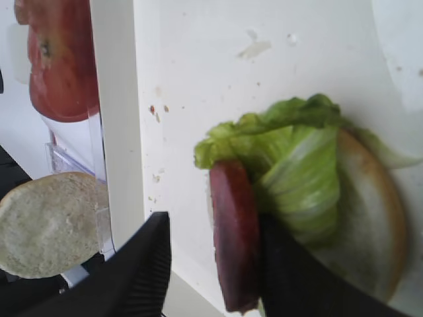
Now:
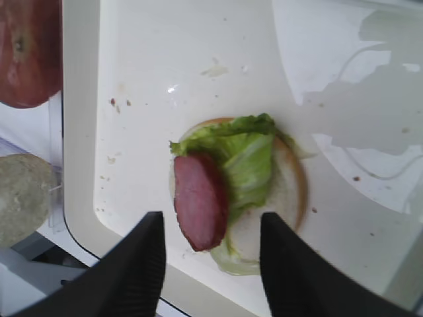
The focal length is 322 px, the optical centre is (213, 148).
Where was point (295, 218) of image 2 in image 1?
[387, 269]
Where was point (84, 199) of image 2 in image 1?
[134, 223]
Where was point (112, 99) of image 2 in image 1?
[151, 106]
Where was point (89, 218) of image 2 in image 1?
hidden
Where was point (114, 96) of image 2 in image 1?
[152, 103]
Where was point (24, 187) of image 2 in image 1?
[76, 207]
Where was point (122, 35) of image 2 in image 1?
[154, 28]
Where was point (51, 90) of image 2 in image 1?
[90, 101]
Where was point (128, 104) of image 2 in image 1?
[166, 110]
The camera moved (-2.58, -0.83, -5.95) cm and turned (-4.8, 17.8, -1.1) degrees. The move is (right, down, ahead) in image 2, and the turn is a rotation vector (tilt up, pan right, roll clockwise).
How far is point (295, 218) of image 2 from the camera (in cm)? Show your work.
In image 1: (387, 269)
Lens distortion: small
With the camera's turn undone = (387, 269) rotated by (4.8, -17.8, 1.1) degrees = (269, 230)
Shift in x = 269 − 295 = -26 px
Pixels from centre = 269 − 213 = 56 px
Depth = (focal length × move right − pixels from centre × move ahead) ÷ shift = (322 × (-2.58) − 56 × (-5.95)) ÷ (-26) = (-830.76 − (-333.2)) ÷ (-26) = -497.56 ÷ (-26) = 19.1 cm
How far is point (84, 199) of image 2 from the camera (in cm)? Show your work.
In image 1: (134, 223)
Lens distortion: small
With the camera's turn undone = (134, 223) rotated by (4.8, -17.8, 1.1) degrees = (16, 200)
Shift in x = 16 − 84 = -68 px
Pixels from centre = 16 − 213 = -197 px
Depth = (focal length × move right − pixels from centre × move ahead) ÷ shift = (322 × (-2.58) − (-197) × (-5.95)) ÷ (-68) = (-830.76 − 1172.15) ÷ (-68) = -2002.91 ÷ (-68) = 29.5 cm
